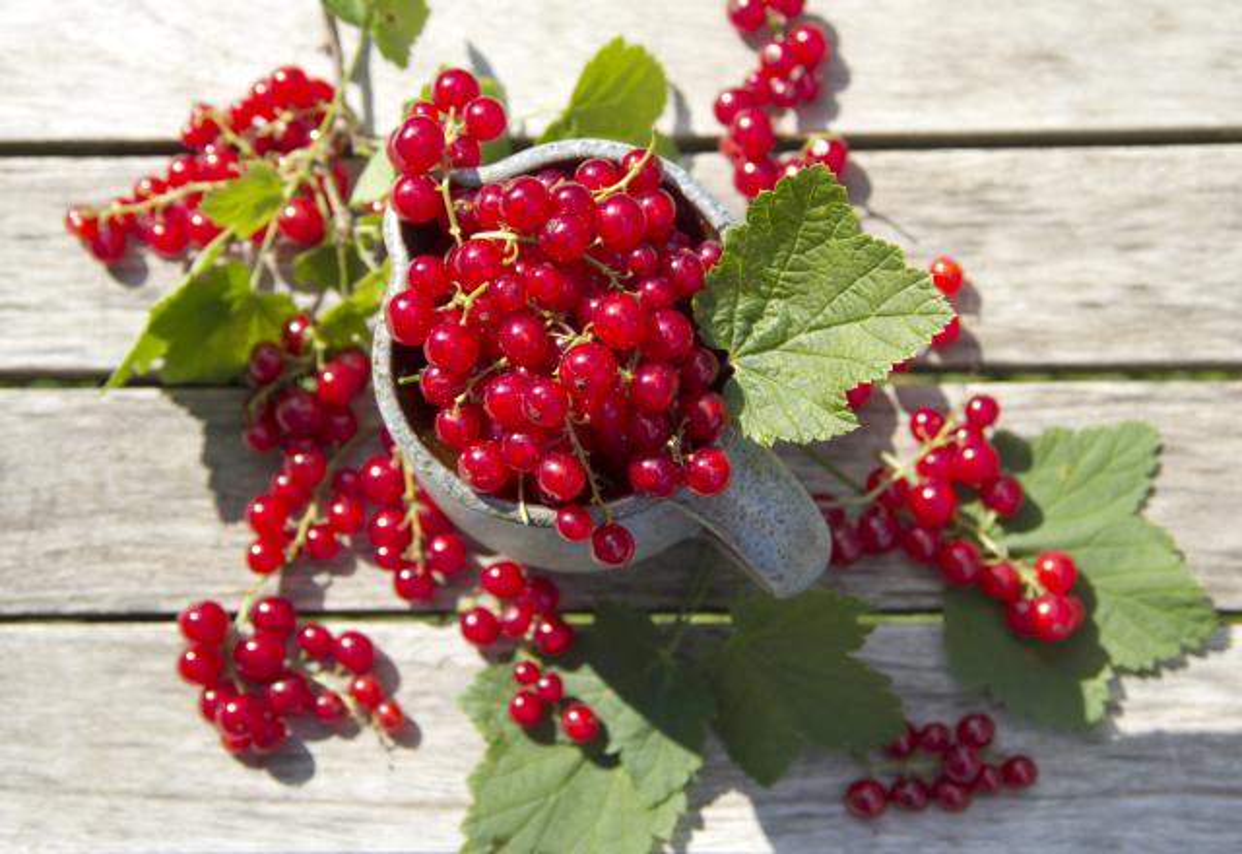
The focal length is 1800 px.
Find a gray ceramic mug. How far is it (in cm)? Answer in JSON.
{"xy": [656, 525], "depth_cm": 34.3}
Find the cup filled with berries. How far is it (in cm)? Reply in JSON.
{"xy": [567, 356], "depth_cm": 29.7}
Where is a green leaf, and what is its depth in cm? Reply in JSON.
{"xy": [1109, 583], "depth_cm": 40.8}
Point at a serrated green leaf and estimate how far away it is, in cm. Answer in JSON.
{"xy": [810, 311], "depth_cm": 33.0}
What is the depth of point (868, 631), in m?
0.40
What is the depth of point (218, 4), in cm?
42.6
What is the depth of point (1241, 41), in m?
0.43
